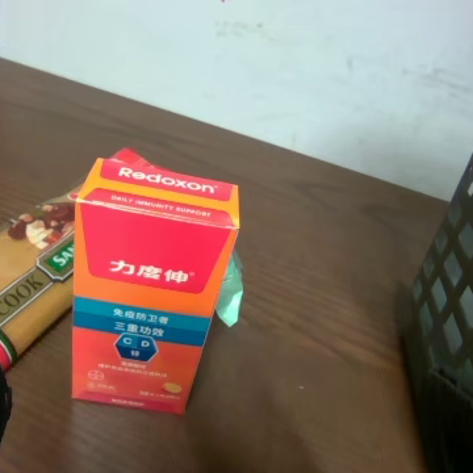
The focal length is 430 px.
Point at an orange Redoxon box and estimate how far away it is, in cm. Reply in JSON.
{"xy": [157, 218], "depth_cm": 17.6}
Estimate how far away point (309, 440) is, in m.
0.27
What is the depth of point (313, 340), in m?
0.33
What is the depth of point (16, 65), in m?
0.67
